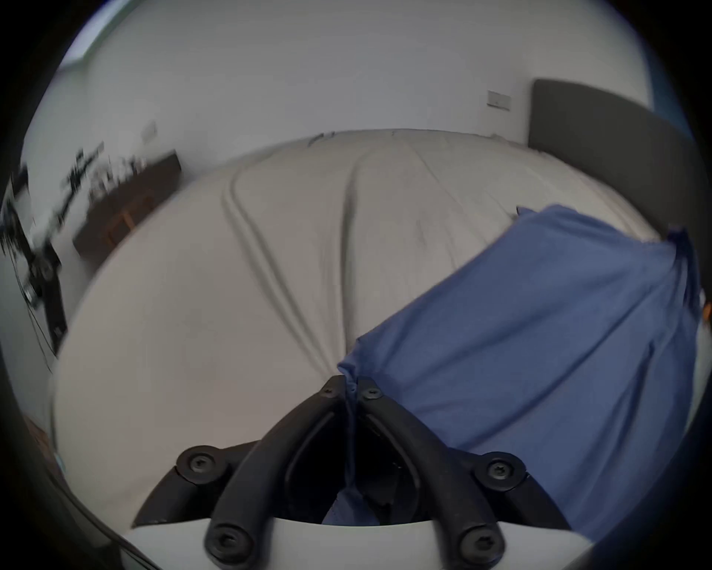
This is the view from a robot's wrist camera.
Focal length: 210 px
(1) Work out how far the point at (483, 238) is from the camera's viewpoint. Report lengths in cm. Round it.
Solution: 18 centimeters
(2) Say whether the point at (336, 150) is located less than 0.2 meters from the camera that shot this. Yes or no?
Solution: No
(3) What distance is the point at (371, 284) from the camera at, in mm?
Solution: 150 millimeters
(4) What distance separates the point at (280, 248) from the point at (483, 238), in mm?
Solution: 197 millimeters
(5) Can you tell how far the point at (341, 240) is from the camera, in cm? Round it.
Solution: 19 centimeters
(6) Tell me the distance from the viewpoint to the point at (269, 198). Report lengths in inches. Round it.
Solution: 12 inches
